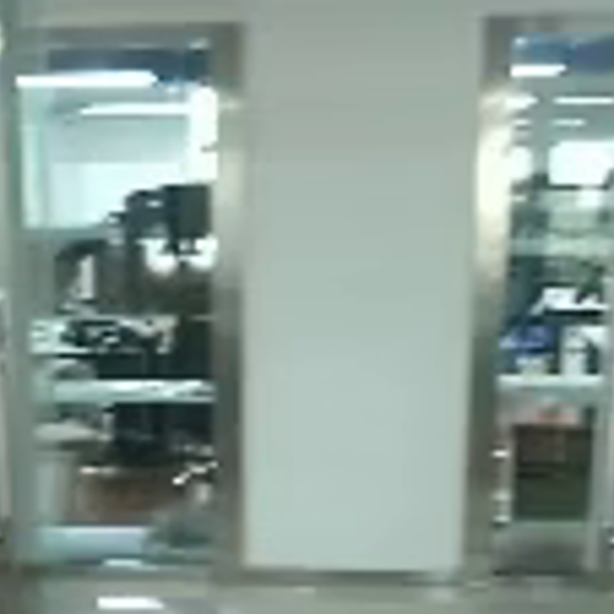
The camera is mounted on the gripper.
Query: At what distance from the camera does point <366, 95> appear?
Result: 1318 millimetres
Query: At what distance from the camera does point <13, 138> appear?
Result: 1334 millimetres
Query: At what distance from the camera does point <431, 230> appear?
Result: 1315 millimetres
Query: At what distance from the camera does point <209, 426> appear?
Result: 1349 millimetres
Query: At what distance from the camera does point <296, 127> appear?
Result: 1328 millimetres
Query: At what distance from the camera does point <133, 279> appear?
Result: 1351 millimetres
